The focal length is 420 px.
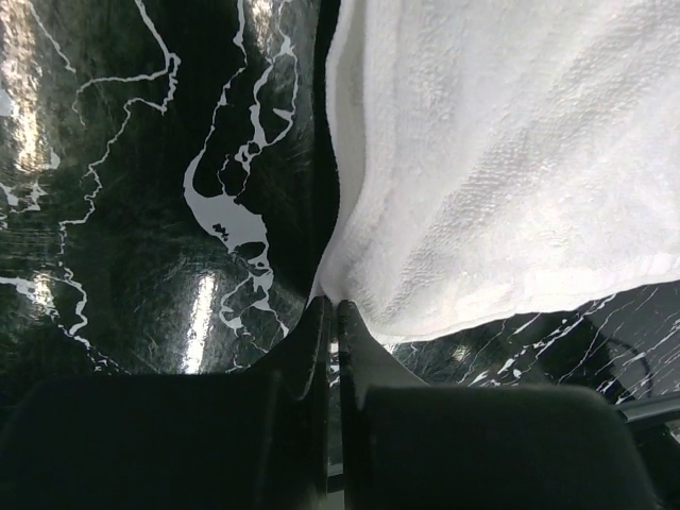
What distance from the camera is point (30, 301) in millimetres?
114

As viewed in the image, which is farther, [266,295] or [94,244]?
[266,295]

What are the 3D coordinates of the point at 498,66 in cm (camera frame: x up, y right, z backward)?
(5.5, 4.5, -11.8)

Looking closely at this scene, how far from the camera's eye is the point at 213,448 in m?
0.043

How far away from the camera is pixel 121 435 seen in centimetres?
3.1

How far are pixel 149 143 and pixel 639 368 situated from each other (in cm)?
41.3

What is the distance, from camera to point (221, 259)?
12.7cm

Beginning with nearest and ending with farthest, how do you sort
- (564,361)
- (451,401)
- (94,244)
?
(451,401)
(94,244)
(564,361)

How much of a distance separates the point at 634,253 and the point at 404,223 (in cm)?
14.1

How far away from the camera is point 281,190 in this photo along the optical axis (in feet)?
0.391

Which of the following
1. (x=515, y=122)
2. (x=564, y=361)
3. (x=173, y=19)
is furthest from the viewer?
(x=564, y=361)

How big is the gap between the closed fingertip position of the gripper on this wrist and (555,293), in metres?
0.123

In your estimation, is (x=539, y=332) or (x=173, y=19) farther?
(x=539, y=332)

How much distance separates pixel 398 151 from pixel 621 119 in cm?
8.8

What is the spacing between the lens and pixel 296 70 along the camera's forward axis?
0.100 metres

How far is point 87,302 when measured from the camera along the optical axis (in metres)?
0.120

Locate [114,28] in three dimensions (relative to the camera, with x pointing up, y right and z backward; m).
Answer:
(0.046, -0.046, -0.082)

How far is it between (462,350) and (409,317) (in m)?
0.064

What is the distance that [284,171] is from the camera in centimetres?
11.6

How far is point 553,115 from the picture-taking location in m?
0.136

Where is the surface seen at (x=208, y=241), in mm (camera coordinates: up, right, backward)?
(5, -39, -122)

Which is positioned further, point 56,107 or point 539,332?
point 539,332

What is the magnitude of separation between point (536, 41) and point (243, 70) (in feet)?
0.272

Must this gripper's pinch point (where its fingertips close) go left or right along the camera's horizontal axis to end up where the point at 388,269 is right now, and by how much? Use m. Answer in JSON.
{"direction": "right", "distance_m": 0.019}

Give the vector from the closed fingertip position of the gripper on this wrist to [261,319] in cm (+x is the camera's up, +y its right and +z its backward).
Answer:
(-0.3, -2.7, -0.1)

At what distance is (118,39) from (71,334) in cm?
8.8

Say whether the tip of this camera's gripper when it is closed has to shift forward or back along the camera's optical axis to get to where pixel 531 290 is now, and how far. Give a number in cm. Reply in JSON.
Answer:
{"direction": "forward", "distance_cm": 4.8}
